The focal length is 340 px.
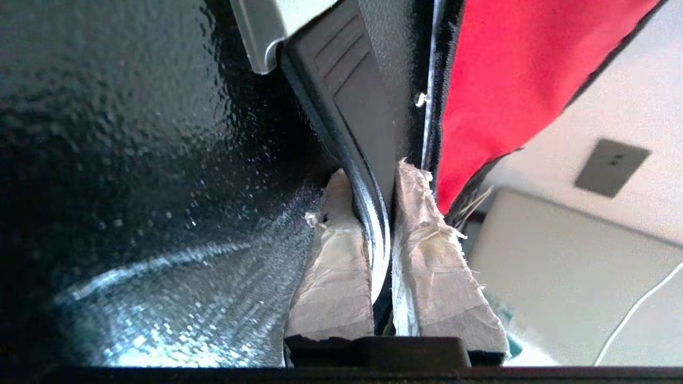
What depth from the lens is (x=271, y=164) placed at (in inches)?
4.59
